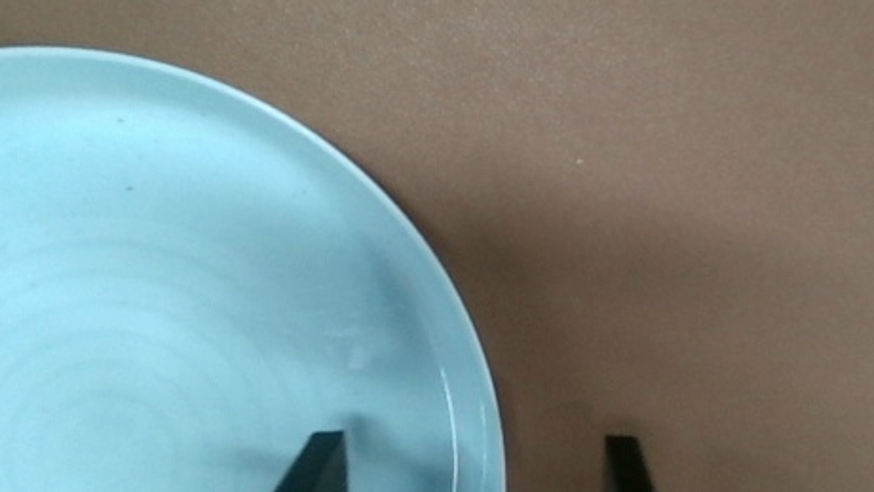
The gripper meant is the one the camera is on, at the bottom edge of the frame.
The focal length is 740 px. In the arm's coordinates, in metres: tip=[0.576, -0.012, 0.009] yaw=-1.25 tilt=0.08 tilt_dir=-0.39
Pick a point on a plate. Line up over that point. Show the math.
Plate: at (166, 285)
Where the gripper would land: (478, 475)
Offset right in the picture ≈ -0.069 m
Offset up in the picture ≈ 0.043 m
Picture right, in the arm's axes = (cos(yaw), sin(yaw)) = (cos(-1.25), sin(-1.25)) = (0.315, -0.949)
Picture up, in the arm's axes = (-sin(yaw), cos(yaw)) = (0.949, 0.315)
Move = offset right * picture right + offset up * picture up = -0.069 * (0.315, -0.949) + 0.043 * (0.949, 0.315) = (0.019, 0.079) m
Target = tip + move = (0.576, -0.012) + (0.019, 0.079) = (0.595, 0.067) m
Distance to move = sqrt(0.019^2 + 0.079^2) = 0.081 m
Already lined up (within 0.02 m)? 0.081 >= 0.02, so no
